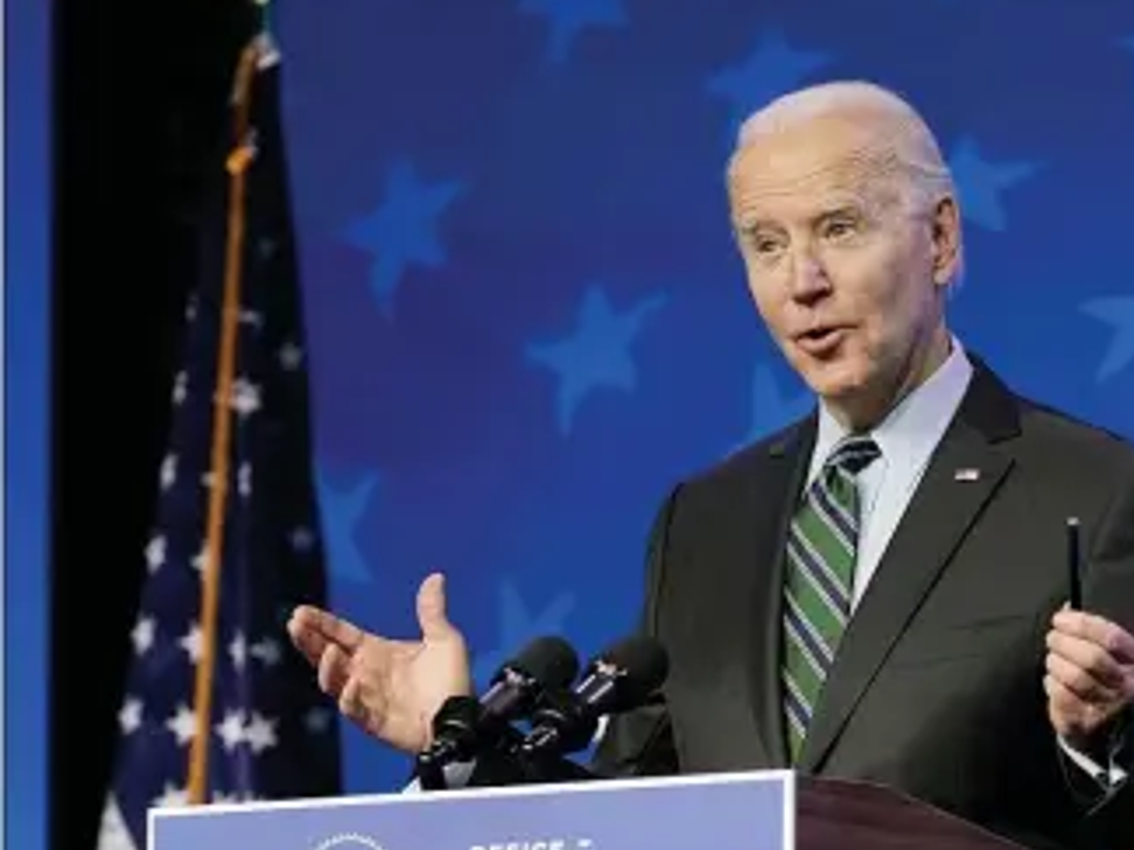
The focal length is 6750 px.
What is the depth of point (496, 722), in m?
5.18
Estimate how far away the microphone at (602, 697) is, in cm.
532.0
